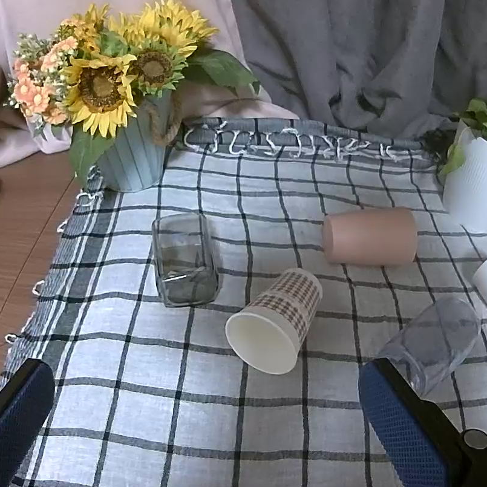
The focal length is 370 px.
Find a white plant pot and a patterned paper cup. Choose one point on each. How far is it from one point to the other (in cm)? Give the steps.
White plant pot: at (484, 187), depth ≈ 42.2 cm
Patterned paper cup: at (265, 335), depth ≈ 31.5 cm
Gap in the image plane ≈ 38.8 cm
Depth gap = 42.2 - 31.5 = 10.7 cm
Distance = √(gap in the image plane² + depth gap²) = √(38.8² + 10.7²) = 40.2 cm
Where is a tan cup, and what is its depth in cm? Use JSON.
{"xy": [369, 236], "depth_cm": 39.7}
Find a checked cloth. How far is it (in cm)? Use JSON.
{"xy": [168, 452], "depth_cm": 28.8}
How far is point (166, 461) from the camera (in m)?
0.283
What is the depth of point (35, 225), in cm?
50.9
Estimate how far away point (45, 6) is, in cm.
42.4
